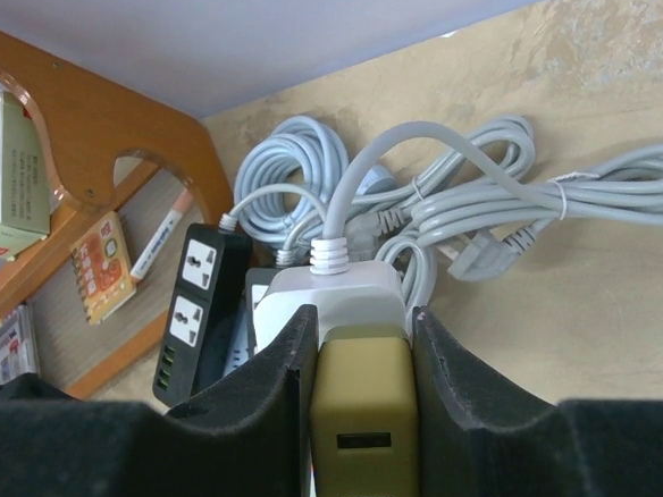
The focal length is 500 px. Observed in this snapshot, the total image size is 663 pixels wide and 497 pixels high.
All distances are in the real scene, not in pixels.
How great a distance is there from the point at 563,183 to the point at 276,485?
0.916 feet

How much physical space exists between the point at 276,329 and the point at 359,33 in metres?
0.318

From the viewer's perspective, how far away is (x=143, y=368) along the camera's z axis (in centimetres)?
54.4

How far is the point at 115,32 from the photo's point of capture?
0.400 metres

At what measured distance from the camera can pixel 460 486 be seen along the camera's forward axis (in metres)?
0.054

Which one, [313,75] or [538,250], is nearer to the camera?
[538,250]

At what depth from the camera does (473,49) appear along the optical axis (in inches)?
14.87

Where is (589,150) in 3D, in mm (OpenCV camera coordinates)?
(173, -66, 319)

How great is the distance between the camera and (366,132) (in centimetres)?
42.3

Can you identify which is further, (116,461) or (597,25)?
(597,25)

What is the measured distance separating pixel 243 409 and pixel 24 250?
1.267 feet

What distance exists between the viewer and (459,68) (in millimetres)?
382

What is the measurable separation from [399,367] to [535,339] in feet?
0.778

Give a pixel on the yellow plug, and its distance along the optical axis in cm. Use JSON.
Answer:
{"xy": [364, 427], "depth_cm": 10.8}

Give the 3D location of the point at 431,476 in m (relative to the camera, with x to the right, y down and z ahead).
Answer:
(0.017, 0.038, 0.080)

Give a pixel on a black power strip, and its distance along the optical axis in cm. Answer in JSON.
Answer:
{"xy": [194, 308], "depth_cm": 41.1}

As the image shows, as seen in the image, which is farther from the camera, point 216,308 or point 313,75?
point 313,75

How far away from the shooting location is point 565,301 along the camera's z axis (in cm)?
31.4

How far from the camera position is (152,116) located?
1.539ft
